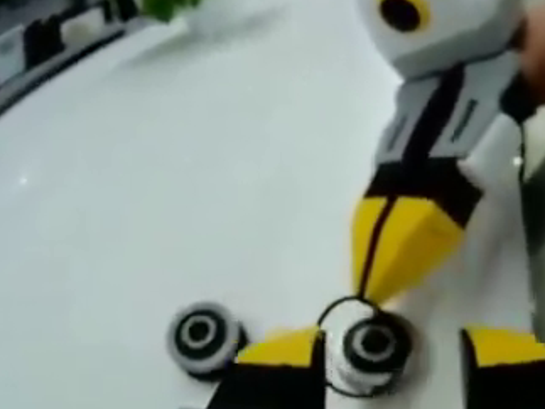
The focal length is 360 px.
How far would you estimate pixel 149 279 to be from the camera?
244 mm

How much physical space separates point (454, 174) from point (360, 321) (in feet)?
0.269

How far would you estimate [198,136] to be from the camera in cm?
38.5

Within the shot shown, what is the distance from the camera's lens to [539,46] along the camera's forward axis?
14.7 centimetres

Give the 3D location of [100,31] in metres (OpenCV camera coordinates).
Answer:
(-1.248, -1.061, 2.028)

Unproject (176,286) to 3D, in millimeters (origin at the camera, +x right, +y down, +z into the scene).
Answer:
(-67, 55, 235)

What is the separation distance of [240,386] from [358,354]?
0.083 metres

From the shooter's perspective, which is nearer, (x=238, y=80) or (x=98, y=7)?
(x=238, y=80)

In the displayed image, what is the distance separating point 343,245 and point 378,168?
0.216 ft

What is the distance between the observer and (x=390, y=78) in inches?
15.70

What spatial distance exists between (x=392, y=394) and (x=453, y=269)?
8.5 cm

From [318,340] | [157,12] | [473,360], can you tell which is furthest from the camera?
[157,12]

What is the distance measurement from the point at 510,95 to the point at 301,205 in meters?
0.168

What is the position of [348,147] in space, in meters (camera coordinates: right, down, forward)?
(0.066, -0.049, 0.306)

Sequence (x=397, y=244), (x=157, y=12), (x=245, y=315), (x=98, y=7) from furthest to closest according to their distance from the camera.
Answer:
(x=98, y=7)
(x=157, y=12)
(x=245, y=315)
(x=397, y=244)

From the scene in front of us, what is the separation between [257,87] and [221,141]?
133 millimetres

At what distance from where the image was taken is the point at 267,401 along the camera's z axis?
7.9 cm

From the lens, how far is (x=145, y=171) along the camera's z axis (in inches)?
13.96

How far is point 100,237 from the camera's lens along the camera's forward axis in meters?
0.292

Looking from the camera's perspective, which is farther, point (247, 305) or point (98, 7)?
point (98, 7)

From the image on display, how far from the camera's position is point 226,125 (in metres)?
0.388

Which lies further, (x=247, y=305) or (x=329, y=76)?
(x=329, y=76)

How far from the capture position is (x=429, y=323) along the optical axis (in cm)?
17.0
